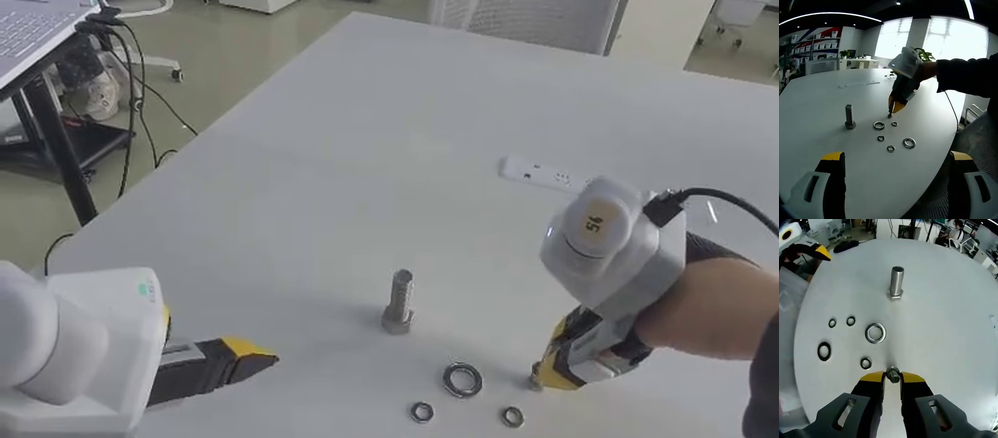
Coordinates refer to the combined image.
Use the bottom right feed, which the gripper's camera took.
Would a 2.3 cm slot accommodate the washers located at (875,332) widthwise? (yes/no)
No

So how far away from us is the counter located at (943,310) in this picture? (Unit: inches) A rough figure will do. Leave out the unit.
7

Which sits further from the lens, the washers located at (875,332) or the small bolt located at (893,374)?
washers

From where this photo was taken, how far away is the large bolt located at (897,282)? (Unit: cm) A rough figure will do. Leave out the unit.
14

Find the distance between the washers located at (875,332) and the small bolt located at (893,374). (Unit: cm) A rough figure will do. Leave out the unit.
8

